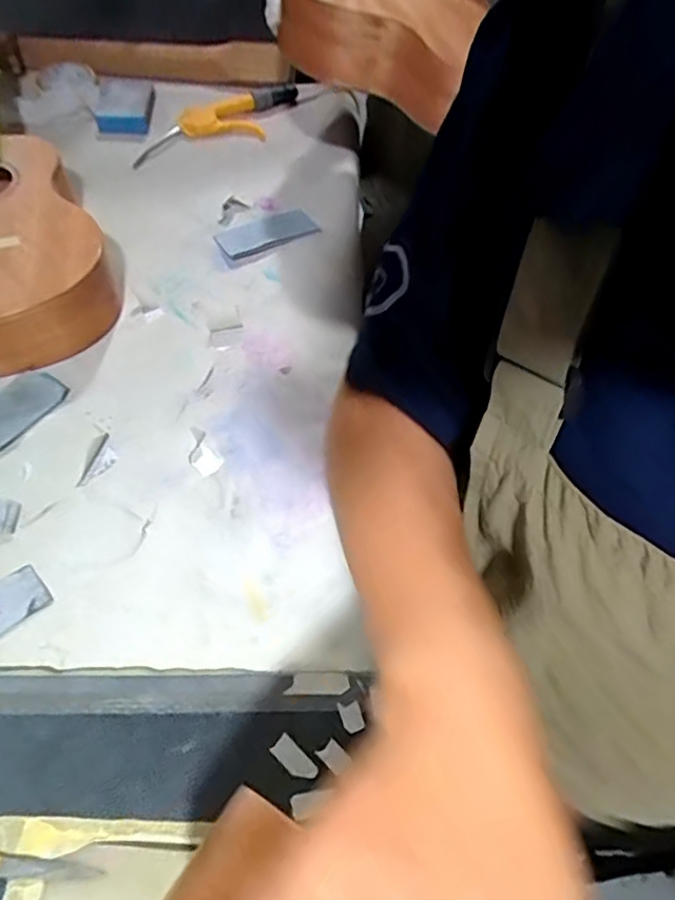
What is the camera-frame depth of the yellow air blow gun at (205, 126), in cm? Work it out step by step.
Edges: (133, 167), (297, 89)
Physical size parallel to the image plane: about 26.2 cm
Size in pixels = sqrt((297 - 133)^2 + (167 - 89)^2) = 182 px
Focal length: about 600 px
Distance from the camera = focal length * physical size / size in pixels = 600 * 26.2 / 182 = 86.4 cm
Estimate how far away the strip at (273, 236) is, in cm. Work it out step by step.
Edges: (220, 251), (308, 214)
Physical size parallel to the image plane: about 11.6 cm
Size in pixels = sqrt((308 - 220)^2 + (251 - 214)^2) = 95 px
Distance from the camera = focal length * physical size / size in pixels = 600 * 11.6 / 95 = 73.3 cm
